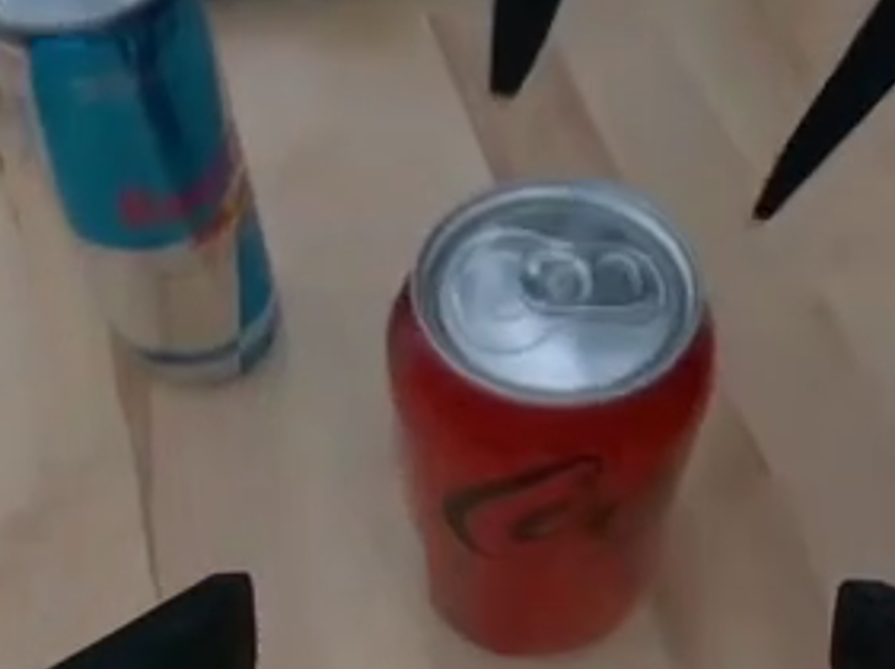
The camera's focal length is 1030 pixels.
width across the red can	5.8 centimetres
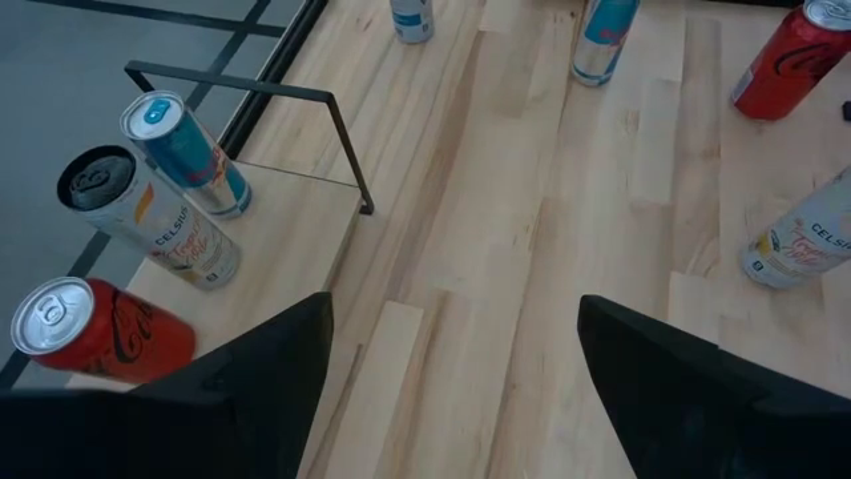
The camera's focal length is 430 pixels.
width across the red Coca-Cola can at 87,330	6.5 centimetres
